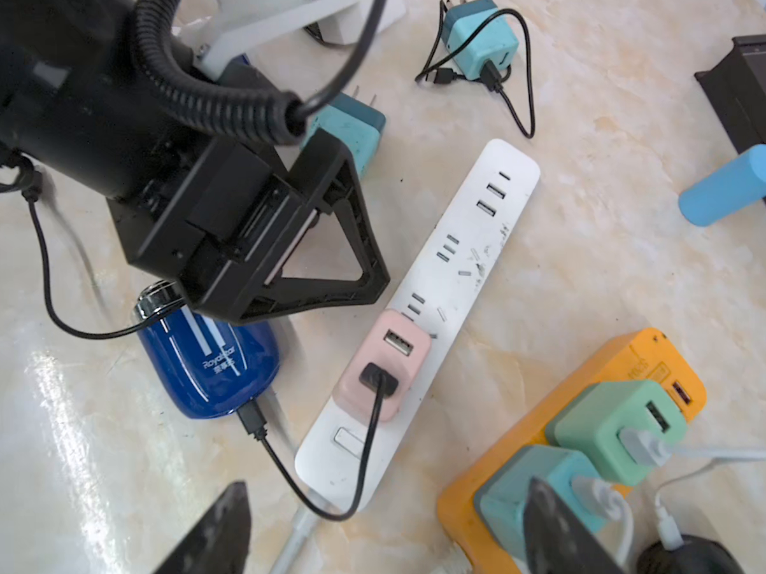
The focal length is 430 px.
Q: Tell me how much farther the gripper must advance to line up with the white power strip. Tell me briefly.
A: Around 0.151 meters forward.
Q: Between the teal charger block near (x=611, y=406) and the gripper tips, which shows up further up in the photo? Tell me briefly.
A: The teal charger block near (x=611, y=406) is further up in the photo.
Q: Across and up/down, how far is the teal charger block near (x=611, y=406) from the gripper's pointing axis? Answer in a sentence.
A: Move the gripper 0.098 meters to the right and 0.046 meters down.
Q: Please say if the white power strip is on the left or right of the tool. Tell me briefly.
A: It's right for the white power strip.
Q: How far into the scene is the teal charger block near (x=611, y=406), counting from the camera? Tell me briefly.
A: I'd say 0.187 meters.
